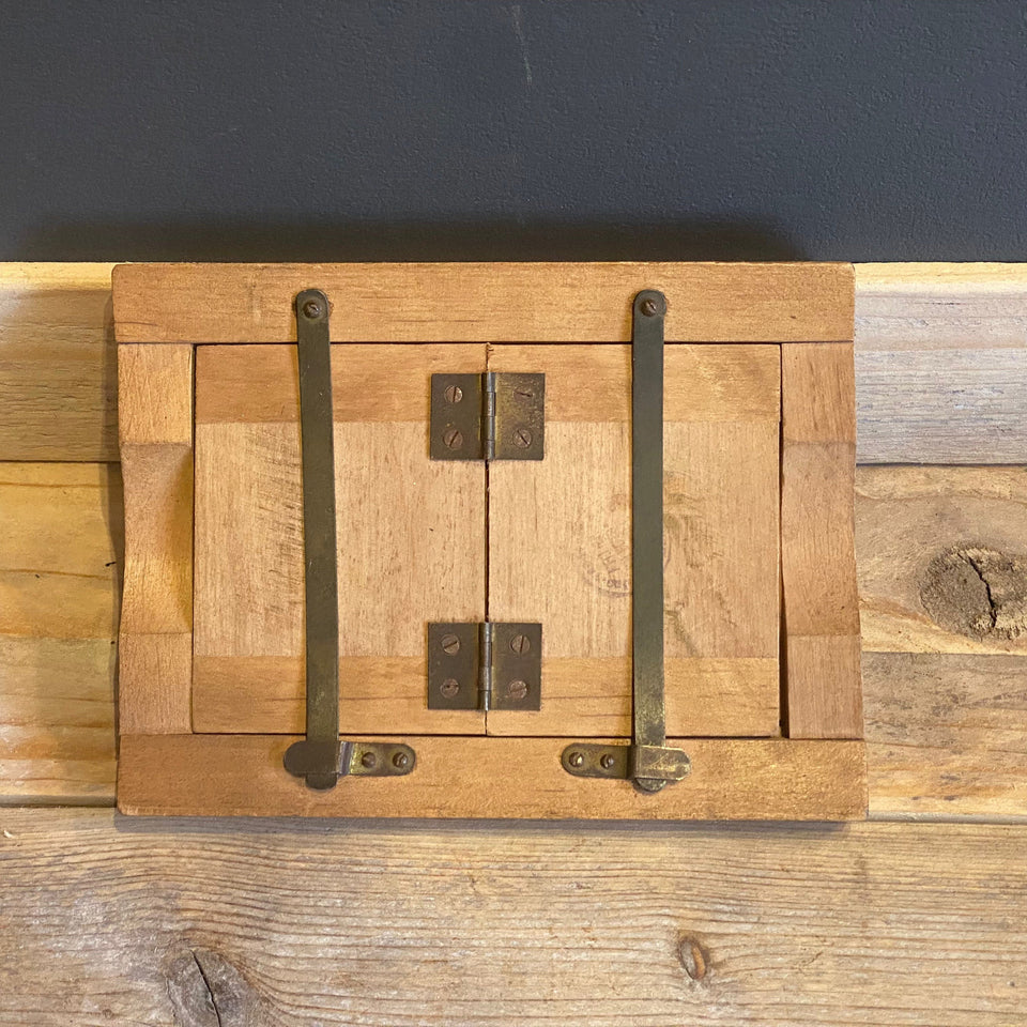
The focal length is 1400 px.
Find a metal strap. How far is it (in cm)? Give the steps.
Position in the image: (643, 580)
Edge pixels: (639, 785), (652, 289)
Apparent size = sqrt((652 - 639)^2 + (785 - 289)^2) = 496 px
Real size: about 13.5 cm
Distance from the camera = focal length * real size / apparent size = 1400 * 13.5 / 496 = 38.1 cm
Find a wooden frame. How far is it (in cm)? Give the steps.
Position in the image: (493, 317)
Edge pixels: (129, 520), (852, 547)
Apparent size = sqrt((852 - 129)^2 + (547 - 520)^2) = 724 px
Real size: about 19.9 cm
Distance from the camera = focal length * real size / apparent size = 1400 * 19.9 / 724 = 38.5 cm
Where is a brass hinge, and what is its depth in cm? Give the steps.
Position in the image: (485, 665)
Edge pixels: (428, 667), (541, 665)
Apparent size = sqrt((541 - 428)^2 + (667 - 665)^2) = 113 px
Real size: about 3.1 cm
Distance from the camera = focal length * real size / apparent size = 1400 * 3.1 / 113 = 38.4 cm
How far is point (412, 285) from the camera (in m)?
0.384
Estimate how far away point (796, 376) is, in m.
0.381
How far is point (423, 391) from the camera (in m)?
0.384
